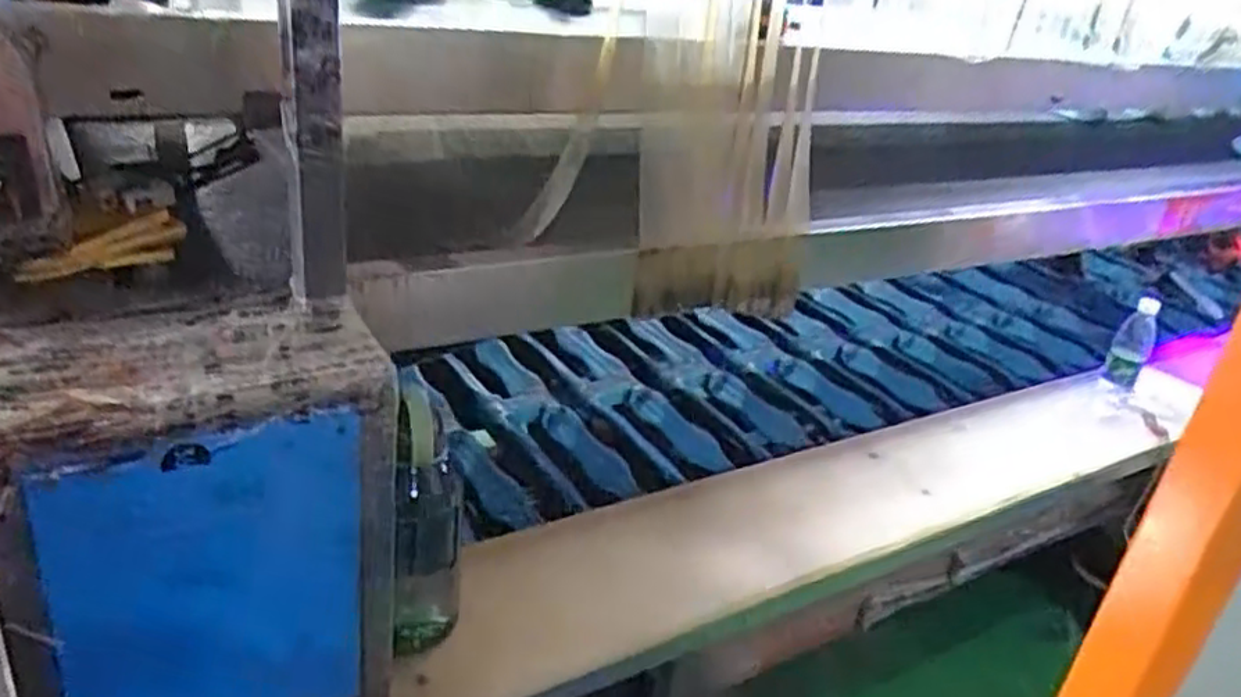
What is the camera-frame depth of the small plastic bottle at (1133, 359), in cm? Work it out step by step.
Opposite edges: (1155, 296), (1105, 405)
True size across the line of sight: about 20.9 cm
Apparent size = sqrt((1155 - 1105)^2 + (405 - 296)^2) = 120 px
Focal length: about 890 px
Depth = focal length * true size / apparent size = 890 * 20.9 / 120 = 155.0 cm
